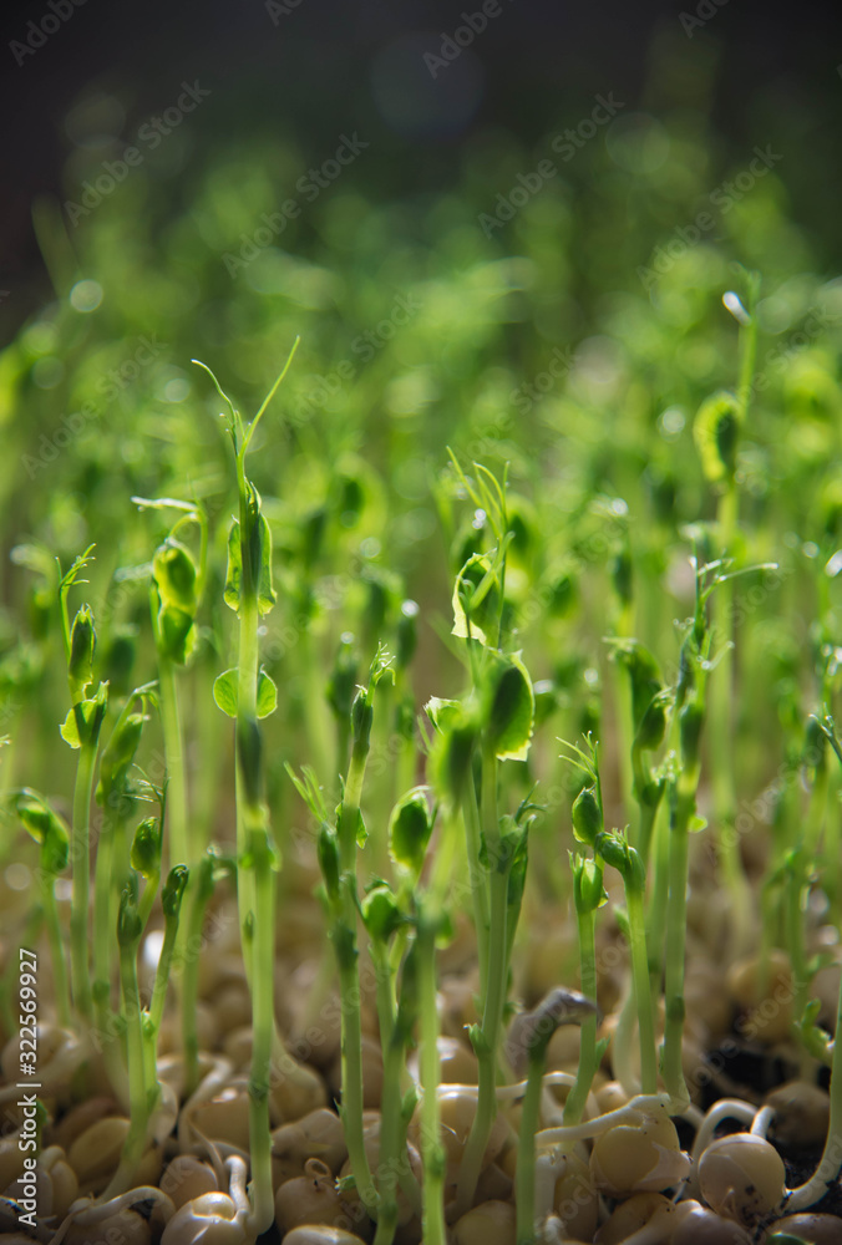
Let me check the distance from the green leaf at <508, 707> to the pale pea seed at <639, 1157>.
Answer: Roughly 46 mm
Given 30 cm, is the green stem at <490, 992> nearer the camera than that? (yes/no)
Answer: Yes
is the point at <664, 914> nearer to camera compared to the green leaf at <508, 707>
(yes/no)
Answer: No
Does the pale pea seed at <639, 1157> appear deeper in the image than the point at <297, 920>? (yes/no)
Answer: No
